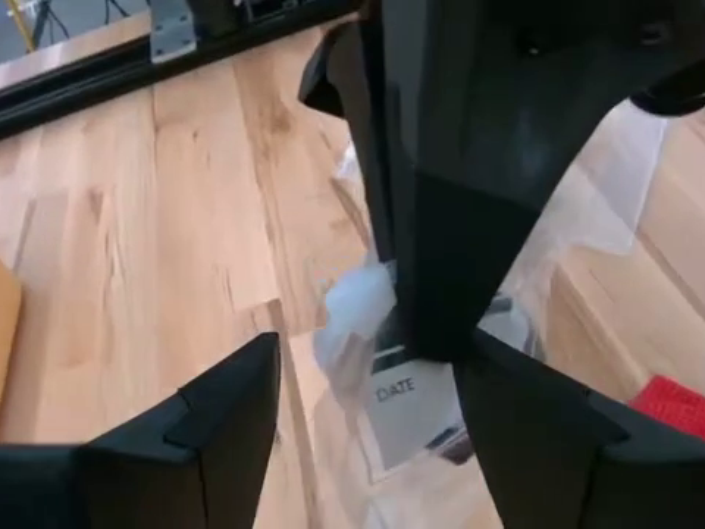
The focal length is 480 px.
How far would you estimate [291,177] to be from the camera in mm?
383

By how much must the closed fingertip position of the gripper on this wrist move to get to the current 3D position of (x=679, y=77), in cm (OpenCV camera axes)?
(8.7, -7.3, 2.8)

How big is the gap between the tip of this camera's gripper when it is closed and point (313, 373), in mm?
182

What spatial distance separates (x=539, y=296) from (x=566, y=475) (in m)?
0.23

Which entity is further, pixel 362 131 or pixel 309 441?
pixel 309 441

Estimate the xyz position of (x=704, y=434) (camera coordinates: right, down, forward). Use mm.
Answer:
(158, 76, 219)

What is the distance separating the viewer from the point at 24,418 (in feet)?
0.99

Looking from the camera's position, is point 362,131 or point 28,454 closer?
point 28,454

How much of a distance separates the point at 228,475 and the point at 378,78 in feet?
0.28

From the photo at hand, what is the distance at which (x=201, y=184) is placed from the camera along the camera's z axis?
0.40 meters

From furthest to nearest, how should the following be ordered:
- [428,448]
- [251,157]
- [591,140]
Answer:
[251,157], [591,140], [428,448]

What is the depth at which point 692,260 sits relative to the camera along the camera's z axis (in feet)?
0.92

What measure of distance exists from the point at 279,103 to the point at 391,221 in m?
0.38

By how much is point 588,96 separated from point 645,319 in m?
0.22

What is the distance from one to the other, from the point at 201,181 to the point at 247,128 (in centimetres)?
6.9

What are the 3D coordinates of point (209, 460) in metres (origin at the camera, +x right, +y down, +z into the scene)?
(-0.018, 0.024, 0.057)

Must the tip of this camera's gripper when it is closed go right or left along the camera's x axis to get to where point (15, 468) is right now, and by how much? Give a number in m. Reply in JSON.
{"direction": "left", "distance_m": 0.029}

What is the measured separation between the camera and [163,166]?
1.385ft

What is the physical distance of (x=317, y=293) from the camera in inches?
12.42

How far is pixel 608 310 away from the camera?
274 mm

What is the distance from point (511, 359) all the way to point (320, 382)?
20.5 cm

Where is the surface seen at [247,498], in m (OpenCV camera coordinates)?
(-0.017, 0.037, 0.075)

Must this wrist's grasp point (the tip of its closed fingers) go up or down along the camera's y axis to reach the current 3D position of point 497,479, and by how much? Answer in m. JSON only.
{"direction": "down", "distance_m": 0.019}

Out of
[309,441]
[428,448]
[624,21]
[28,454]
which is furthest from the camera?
[309,441]

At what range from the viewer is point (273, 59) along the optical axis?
485 millimetres

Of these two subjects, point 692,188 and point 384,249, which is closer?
point 384,249

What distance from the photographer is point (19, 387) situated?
31.7 cm
